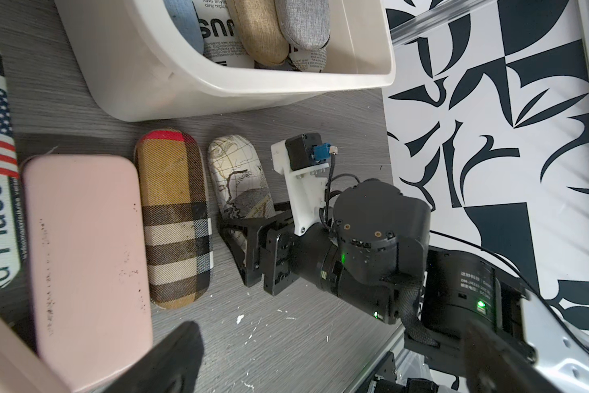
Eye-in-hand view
<question>I need the length of the plaid case at pixel (168,156).</question>
<answer>about 154 millimeters</answer>
<question>Quick one: depth of the plaid case at pixel (168,156)?</question>
<answer>about 247 millimeters</answer>
